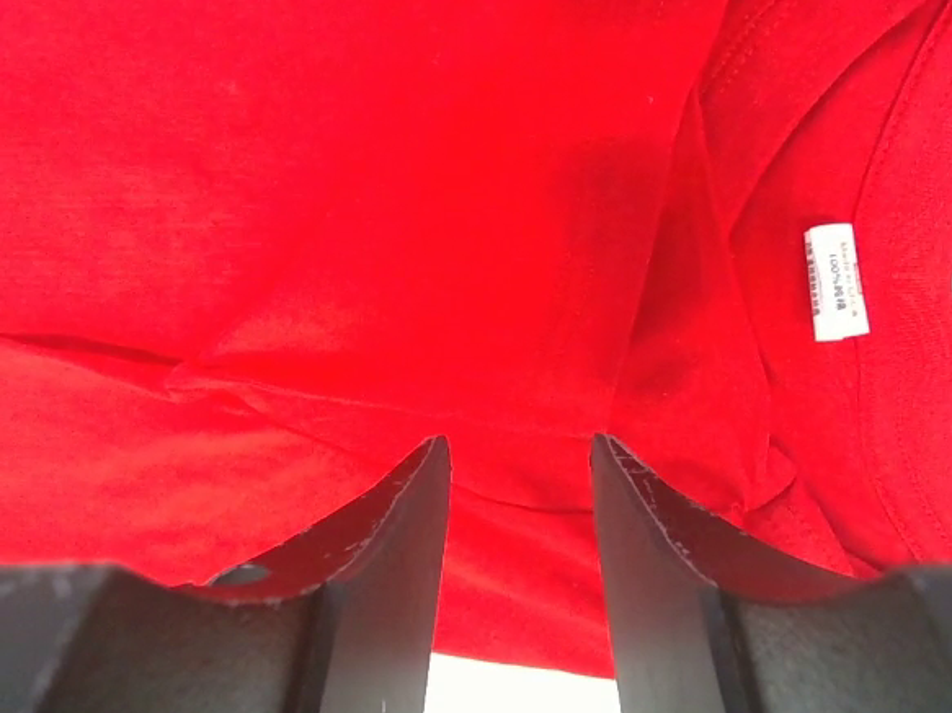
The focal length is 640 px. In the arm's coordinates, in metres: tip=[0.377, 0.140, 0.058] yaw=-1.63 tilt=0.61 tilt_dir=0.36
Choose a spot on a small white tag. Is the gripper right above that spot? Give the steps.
Small white tag: pixel (840, 310)
Where the gripper would land: (553, 402)
Error right in the picture: about 0.069 m
Error up in the picture: about 0.032 m
Picture right, in the arm's axes = (cos(yaw), sin(yaw)) = (cos(-1.63), sin(-1.63)) = (-0.059, -0.998)
Picture up, in the arm's axes = (-sin(yaw), cos(yaw)) = (0.998, -0.059)
Move = error right * picture right + error up * picture up = 0.069 * (-0.059, -0.998) + 0.032 * (0.998, -0.059) = (0.028, -0.071) m
Target = tip + move = (0.377, 0.140) + (0.028, -0.071) = (0.405, 0.069) m
Distance to move = sqrt(0.028^2 + (-0.071)^2) = 0.076 m
Lined up (within 0.02 m)? 0.076 >= 0.02, so no
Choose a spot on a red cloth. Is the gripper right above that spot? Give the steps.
Red cloth: pixel (329, 222)
Where the gripper would land: (553, 402)
Error right in the picture: about -0.068 m
Error up in the picture: about 0.048 m
Picture right, in the arm's axes = (cos(yaw), sin(yaw)) = (cos(-1.63), sin(-1.63)) = (-0.059, -0.998)
Picture up, in the arm's axes = (-sin(yaw), cos(yaw)) = (0.998, -0.059)
Move = error right * picture right + error up * picture up = -0.068 * (-0.059, -0.998) + 0.048 * (0.998, -0.059) = (0.052, 0.065) m
Target = tip + move = (0.377, 0.140) + (0.052, 0.065) = (0.429, 0.205) m
Distance to move = sqrt(0.052^2 + 0.065^2) = 0.083 m
Lined up (within 0.02 m)? 0.083 >= 0.02, so no
